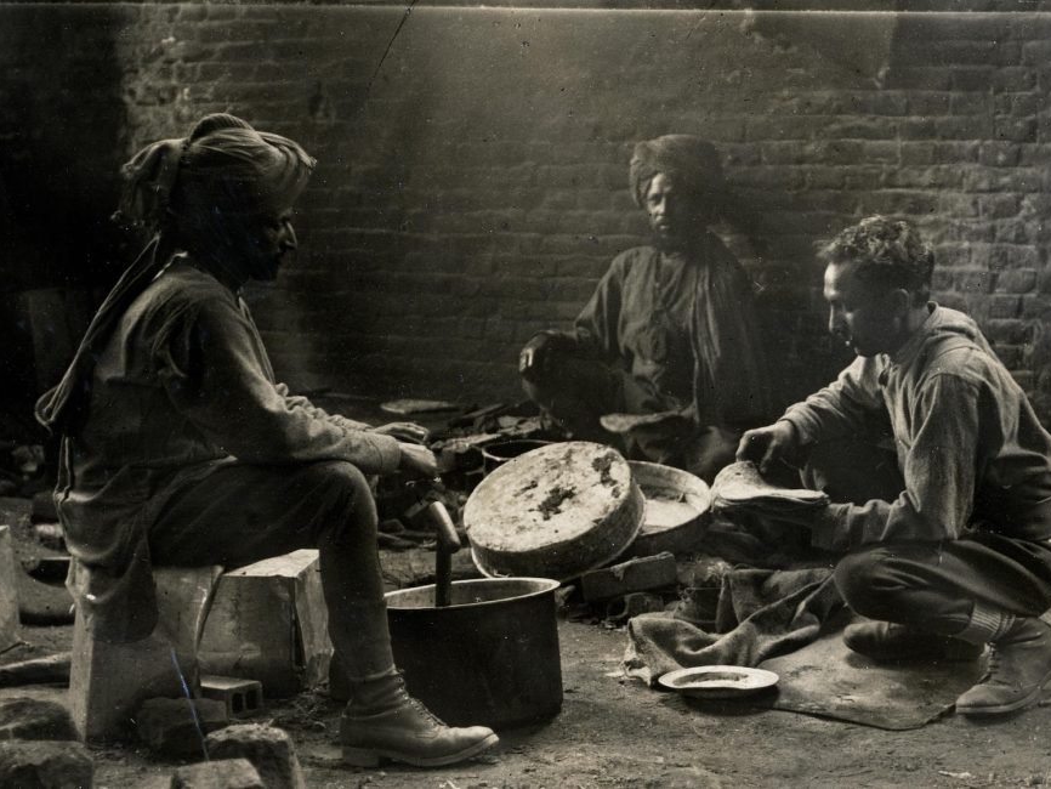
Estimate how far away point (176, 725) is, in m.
4.363
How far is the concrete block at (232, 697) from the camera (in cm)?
469.5
